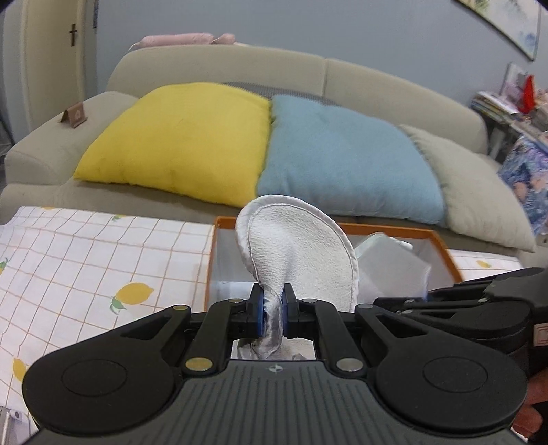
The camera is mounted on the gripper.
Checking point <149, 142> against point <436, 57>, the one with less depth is point <149, 142>.
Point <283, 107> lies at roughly 58.5 cm from the camera.
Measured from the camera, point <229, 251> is 29.6 cm away.
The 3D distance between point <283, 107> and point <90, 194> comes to 48.6 cm.
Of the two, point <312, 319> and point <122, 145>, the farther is point <122, 145>.
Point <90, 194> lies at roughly 44.1 cm from the camera.
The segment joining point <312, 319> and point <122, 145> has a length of 49.1 cm.
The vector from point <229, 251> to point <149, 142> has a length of 29.0 cm.
